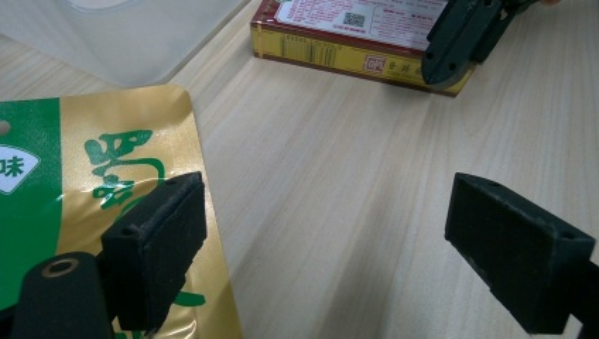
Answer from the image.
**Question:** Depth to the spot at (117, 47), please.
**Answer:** 13.4 cm.

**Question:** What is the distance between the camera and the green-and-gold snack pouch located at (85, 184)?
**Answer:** 12.9 cm.

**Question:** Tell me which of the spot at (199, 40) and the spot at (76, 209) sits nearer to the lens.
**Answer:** The spot at (76, 209).

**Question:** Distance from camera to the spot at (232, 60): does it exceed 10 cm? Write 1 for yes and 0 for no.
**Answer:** 1

